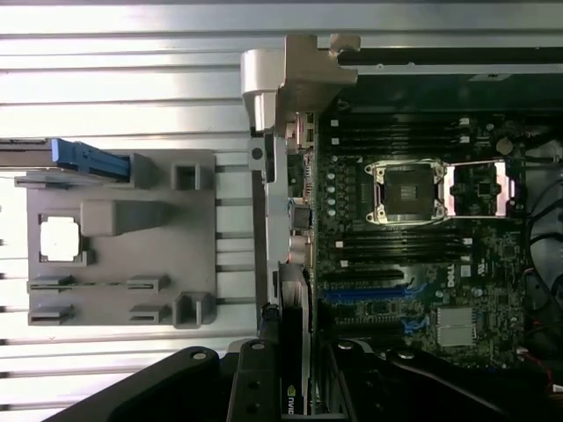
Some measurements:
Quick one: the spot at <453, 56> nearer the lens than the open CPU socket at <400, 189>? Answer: yes
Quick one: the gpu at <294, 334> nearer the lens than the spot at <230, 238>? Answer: yes
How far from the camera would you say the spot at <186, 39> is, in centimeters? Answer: about 40.6 cm
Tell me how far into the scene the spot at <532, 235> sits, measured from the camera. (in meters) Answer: about 0.416 m
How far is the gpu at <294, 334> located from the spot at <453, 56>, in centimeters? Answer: about 23.1 cm
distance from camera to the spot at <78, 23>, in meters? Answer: about 0.404 m
